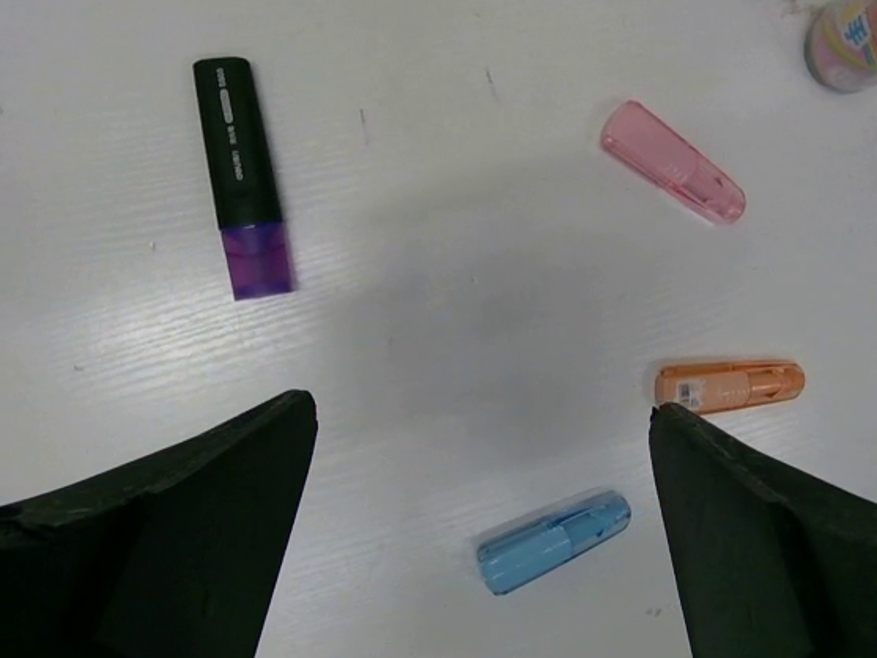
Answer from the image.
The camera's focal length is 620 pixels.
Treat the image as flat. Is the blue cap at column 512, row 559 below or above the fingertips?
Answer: The blue cap at column 512, row 559 appears below the fingertips in the image.
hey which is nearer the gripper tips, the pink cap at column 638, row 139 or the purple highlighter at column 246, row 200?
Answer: It's the purple highlighter that's closer.
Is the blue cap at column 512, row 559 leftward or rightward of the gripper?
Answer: Going by the photo, right.
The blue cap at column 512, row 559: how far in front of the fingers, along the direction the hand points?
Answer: The blue cap at column 512, row 559: 3.2 cm.
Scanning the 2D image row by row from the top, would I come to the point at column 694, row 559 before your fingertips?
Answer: No.
